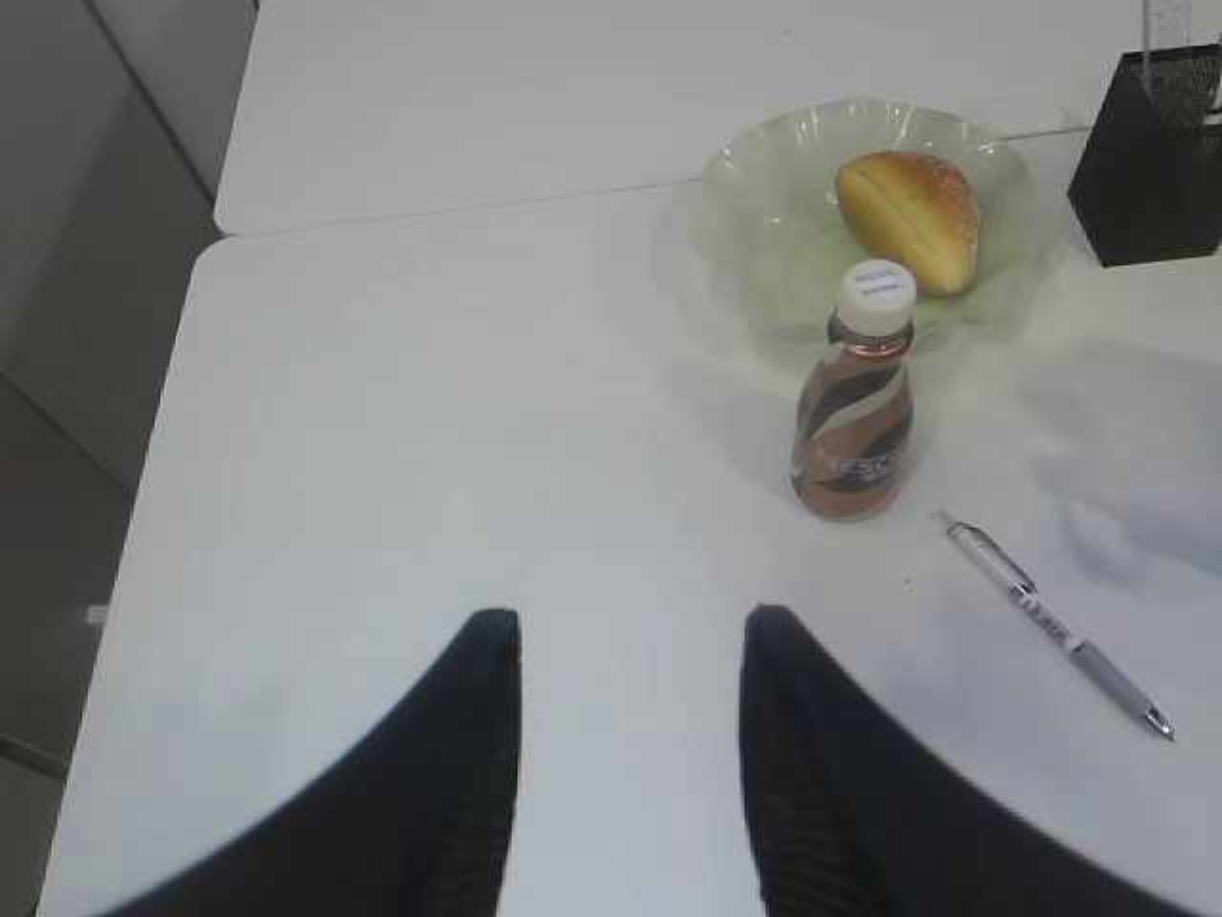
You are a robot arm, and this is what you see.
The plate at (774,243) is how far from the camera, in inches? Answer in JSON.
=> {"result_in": 25.0}
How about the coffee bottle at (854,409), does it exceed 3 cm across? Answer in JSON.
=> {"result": true}
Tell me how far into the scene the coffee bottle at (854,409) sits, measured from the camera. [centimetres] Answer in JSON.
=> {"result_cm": 44.1}
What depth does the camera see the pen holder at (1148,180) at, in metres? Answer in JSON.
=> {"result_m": 0.548}
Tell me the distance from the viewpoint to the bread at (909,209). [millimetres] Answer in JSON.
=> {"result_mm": 575}
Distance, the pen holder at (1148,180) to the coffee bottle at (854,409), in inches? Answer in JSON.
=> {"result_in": 10.3}
